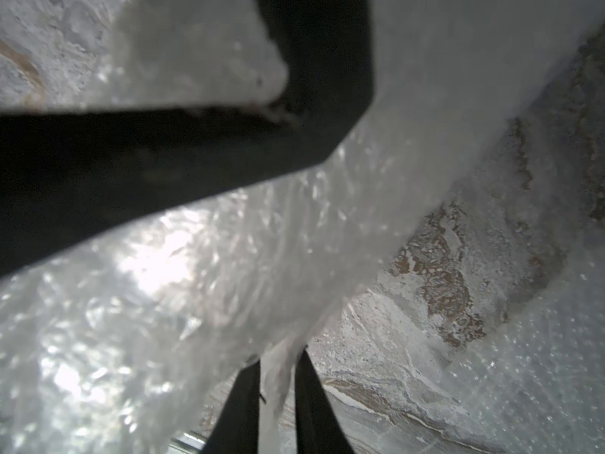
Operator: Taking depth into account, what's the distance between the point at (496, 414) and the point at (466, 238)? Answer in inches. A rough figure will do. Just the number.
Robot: 6
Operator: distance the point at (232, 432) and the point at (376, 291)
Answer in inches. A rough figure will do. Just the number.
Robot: 5
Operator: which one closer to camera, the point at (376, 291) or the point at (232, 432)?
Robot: point at (232, 432)
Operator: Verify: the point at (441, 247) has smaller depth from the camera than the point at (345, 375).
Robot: Yes.
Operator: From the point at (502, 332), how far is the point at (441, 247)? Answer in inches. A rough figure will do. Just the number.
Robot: 3
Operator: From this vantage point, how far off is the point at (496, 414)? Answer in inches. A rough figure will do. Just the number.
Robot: 8
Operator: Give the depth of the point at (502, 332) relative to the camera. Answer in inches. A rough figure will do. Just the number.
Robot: 7
